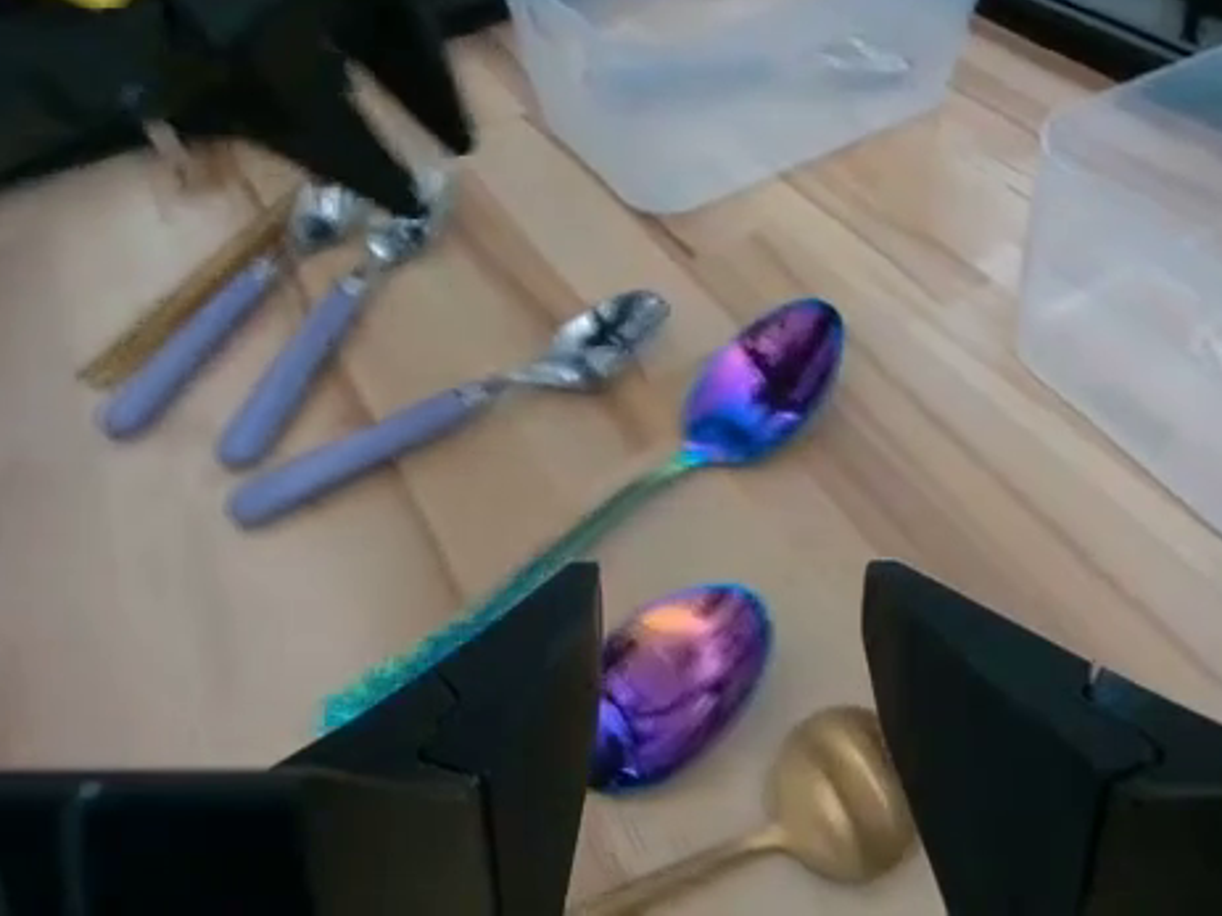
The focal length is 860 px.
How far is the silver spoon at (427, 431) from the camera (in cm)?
29.7
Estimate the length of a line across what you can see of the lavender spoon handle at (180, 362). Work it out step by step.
Real size ~ 9.8 cm
Endpoints: (110, 433), (276, 267)
Apparent size = sqrt((276 - 110)**2 + (433 - 267)**2) = 235 px
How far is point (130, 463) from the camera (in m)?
0.307
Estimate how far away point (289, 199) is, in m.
0.400
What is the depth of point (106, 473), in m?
0.304
